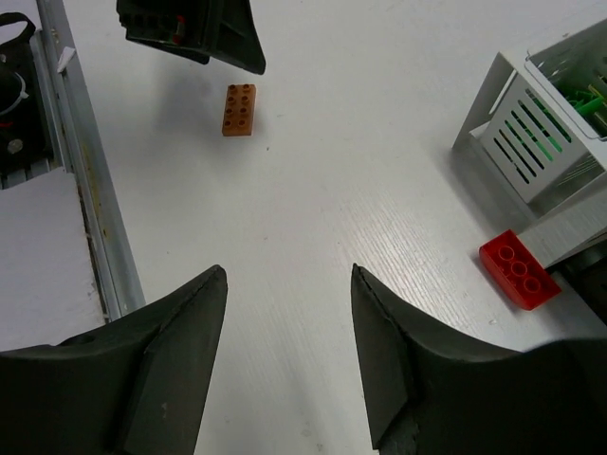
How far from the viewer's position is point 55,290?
0.381m

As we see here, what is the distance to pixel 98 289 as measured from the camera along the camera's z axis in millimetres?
376

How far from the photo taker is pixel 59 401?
0.053 m

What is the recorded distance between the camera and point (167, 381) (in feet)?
0.285

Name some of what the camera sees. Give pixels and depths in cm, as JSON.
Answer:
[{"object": "white box", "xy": [541, 142], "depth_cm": 27.5}, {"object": "red brick", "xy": [518, 269], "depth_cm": 31.4}, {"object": "metal rail", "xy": [81, 171], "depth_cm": 43.2}]

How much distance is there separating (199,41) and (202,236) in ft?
0.606

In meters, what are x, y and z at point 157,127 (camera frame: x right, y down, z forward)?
(-0.172, -0.124, 0.435)

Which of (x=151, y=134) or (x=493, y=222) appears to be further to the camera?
(x=151, y=134)

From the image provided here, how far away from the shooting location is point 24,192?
0.426 metres

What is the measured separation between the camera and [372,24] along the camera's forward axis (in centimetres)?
44.5

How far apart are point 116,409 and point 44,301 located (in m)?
0.395

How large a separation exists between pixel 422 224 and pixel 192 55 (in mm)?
278

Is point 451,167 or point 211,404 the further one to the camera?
point 451,167

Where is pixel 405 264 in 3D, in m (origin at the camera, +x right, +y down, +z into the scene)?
(0.095, 0.030, 0.346)

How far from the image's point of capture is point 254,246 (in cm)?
37.1

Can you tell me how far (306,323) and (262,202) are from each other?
13.2 cm

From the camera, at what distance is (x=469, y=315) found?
0.325 m

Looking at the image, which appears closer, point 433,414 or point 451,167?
point 433,414
